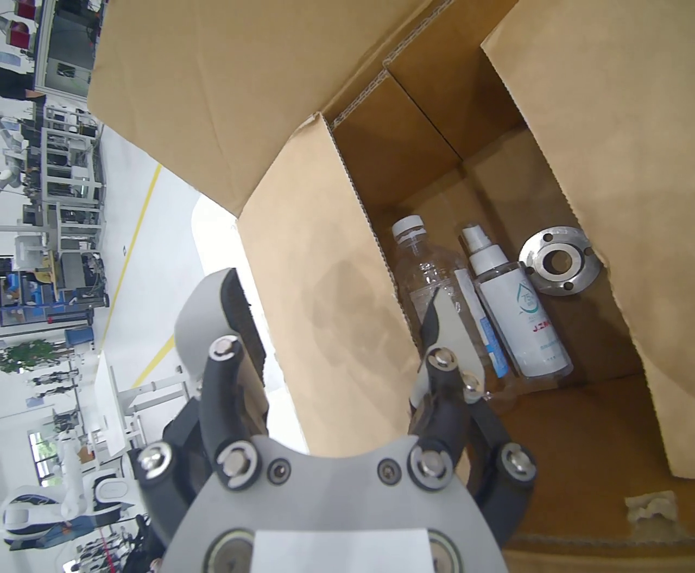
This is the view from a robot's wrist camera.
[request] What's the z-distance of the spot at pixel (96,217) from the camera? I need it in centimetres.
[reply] About 398.5 centimetres.
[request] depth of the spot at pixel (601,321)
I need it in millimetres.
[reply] It's 191 millimetres away.
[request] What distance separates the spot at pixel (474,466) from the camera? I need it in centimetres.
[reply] The depth is 7.4 centimetres.
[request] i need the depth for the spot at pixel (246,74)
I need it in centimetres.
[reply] Its depth is about 13.3 centimetres.
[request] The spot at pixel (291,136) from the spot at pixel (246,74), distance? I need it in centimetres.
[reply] About 3.8 centimetres, straight-line.
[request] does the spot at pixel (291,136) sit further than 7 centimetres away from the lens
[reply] Yes.
